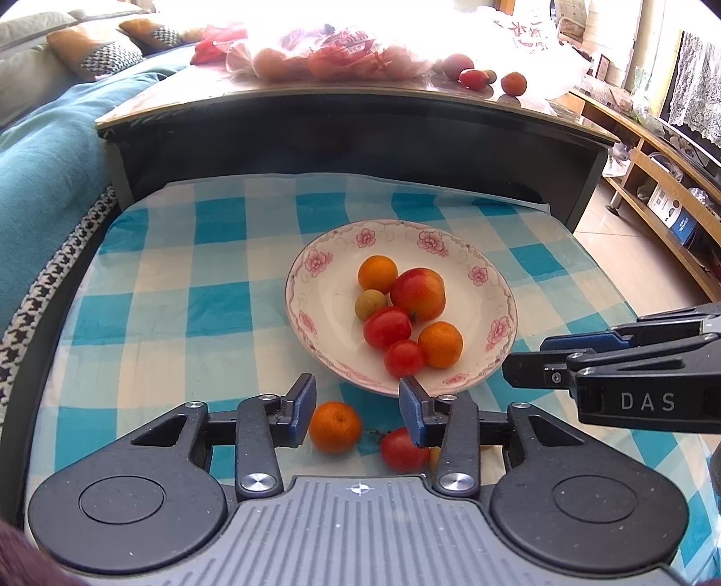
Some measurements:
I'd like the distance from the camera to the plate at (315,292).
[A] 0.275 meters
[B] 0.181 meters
A
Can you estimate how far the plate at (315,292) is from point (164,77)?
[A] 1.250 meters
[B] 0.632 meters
B
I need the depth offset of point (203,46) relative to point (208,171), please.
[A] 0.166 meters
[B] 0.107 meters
A
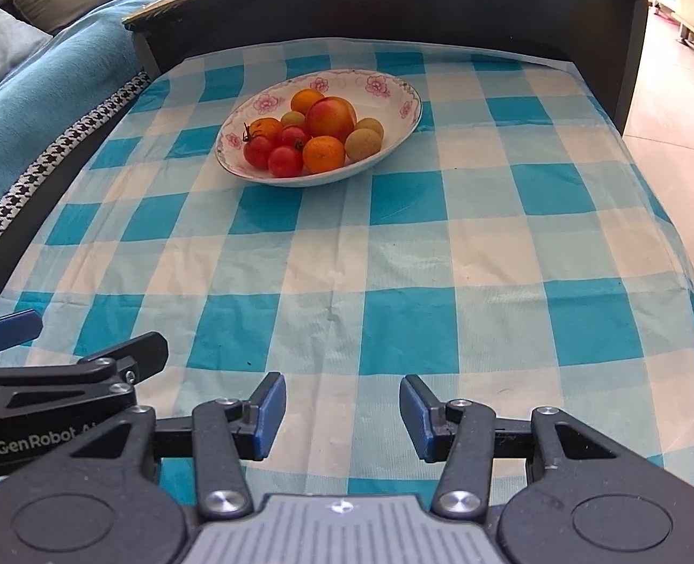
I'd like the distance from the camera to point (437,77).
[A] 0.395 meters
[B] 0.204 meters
A
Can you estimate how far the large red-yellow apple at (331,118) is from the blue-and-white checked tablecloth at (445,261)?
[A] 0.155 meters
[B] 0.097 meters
A
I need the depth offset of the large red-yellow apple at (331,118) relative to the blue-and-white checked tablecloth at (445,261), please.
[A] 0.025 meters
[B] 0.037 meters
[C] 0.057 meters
C
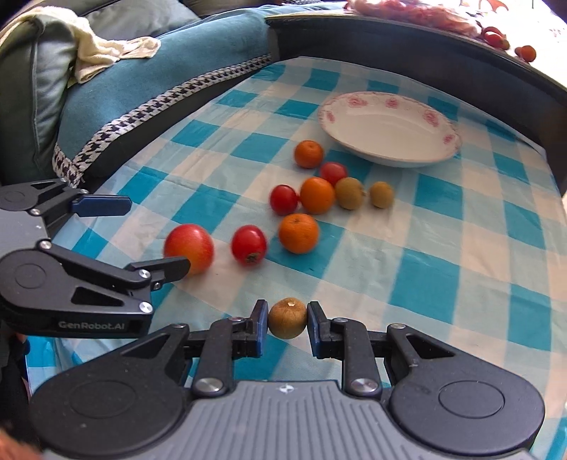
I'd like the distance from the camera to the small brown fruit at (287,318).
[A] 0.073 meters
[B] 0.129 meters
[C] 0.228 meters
B
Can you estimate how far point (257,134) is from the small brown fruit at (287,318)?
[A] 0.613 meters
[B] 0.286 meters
B
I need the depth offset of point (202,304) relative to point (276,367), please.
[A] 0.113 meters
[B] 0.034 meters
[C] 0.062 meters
B
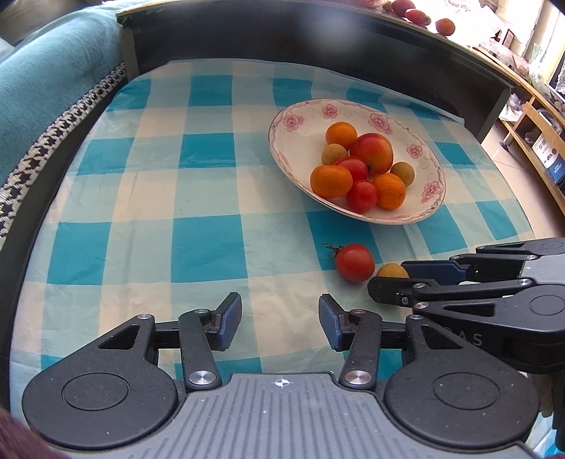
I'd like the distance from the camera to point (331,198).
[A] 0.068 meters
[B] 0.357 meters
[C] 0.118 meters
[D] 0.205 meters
D
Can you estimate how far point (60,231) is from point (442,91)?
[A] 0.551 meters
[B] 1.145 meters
A
